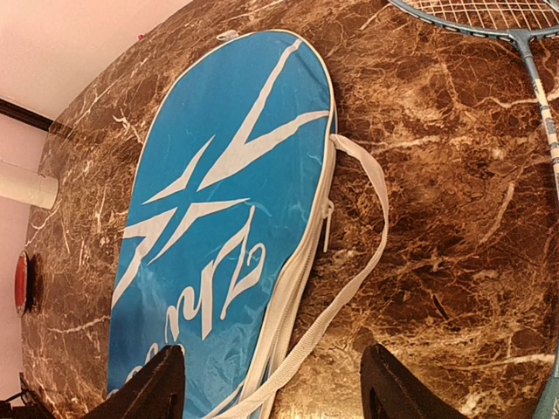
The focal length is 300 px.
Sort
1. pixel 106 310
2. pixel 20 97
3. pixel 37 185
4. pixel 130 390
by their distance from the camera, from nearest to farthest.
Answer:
pixel 130 390, pixel 106 310, pixel 37 185, pixel 20 97

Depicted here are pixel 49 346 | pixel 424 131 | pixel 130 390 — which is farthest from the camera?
pixel 49 346

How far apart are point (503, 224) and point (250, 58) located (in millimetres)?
236

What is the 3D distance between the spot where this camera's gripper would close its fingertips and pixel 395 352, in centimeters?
9.8

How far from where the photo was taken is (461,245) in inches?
5.76

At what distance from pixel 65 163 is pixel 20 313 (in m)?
0.374

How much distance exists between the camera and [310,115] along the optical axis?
19.8 centimetres

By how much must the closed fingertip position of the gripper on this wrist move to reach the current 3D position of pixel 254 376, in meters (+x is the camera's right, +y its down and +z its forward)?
(-0.011, 0.058, 0.083)

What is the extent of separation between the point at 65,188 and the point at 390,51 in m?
0.556

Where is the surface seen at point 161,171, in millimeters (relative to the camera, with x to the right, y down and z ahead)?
(-105, -37, 272)

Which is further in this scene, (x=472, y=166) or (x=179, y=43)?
(x=179, y=43)

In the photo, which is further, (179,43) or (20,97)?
(20,97)

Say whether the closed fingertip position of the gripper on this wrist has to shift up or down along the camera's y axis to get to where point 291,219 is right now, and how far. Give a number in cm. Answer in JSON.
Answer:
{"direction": "up", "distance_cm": 4.6}

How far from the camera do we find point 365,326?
6.50 inches

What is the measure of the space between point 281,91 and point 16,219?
81.0 cm

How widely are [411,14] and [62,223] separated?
0.572m

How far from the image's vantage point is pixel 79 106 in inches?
21.38

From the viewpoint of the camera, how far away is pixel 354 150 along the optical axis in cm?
18.1

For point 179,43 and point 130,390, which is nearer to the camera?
point 130,390

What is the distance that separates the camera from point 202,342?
0.658ft

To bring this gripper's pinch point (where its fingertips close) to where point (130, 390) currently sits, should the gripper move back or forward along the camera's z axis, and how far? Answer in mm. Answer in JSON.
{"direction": "back", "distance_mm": 31}

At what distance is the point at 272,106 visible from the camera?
218 mm

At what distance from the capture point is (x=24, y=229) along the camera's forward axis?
2.043ft

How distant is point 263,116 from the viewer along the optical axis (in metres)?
0.221

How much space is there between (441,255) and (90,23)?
64.5 centimetres

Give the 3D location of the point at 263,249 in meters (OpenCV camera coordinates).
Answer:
(-0.005, 0.025, 0.193)

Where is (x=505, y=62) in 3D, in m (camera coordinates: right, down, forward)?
(0.162, -0.102, 0.145)
